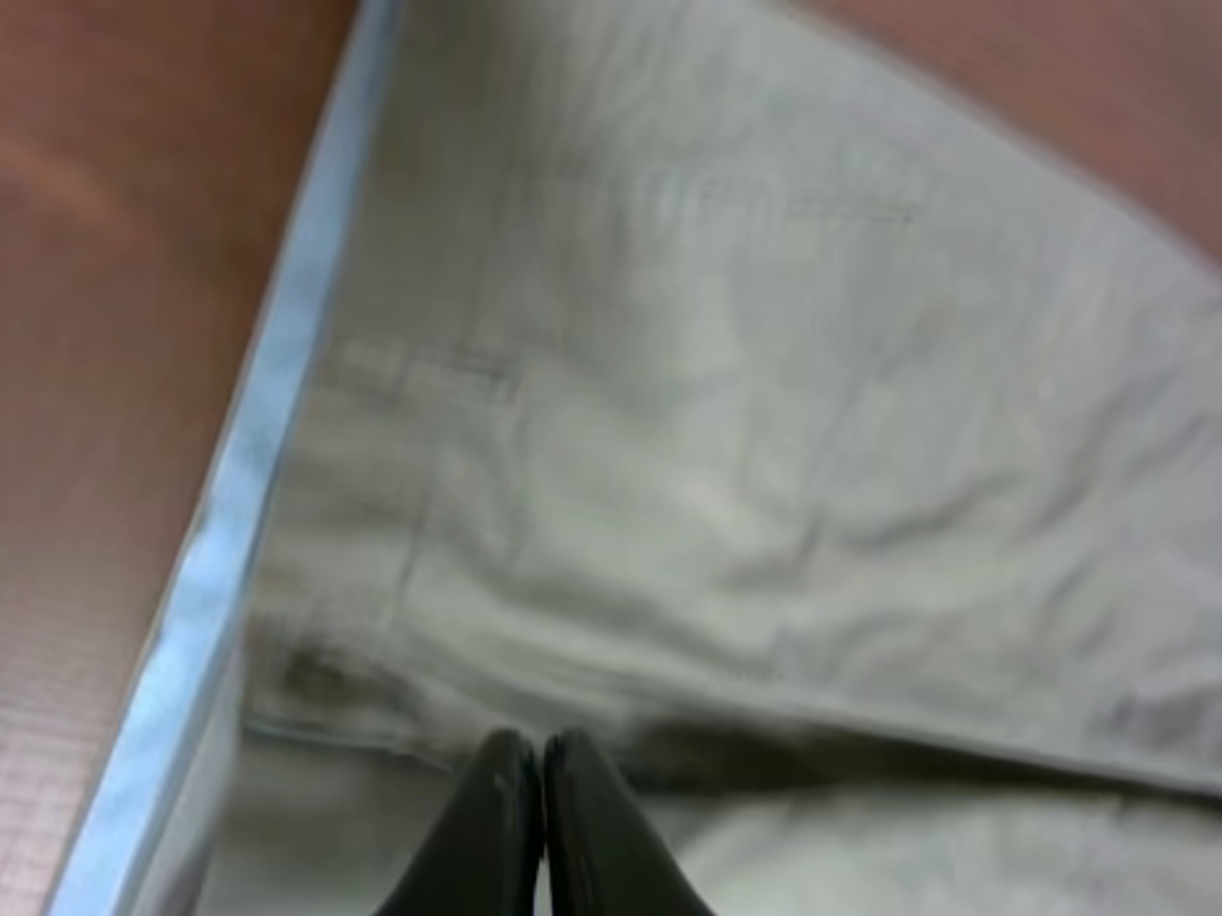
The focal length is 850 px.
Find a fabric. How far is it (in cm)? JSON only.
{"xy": [807, 440], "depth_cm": 27.6}
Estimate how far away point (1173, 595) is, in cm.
34.3
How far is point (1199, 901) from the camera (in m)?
0.35
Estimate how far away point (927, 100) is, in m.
0.29
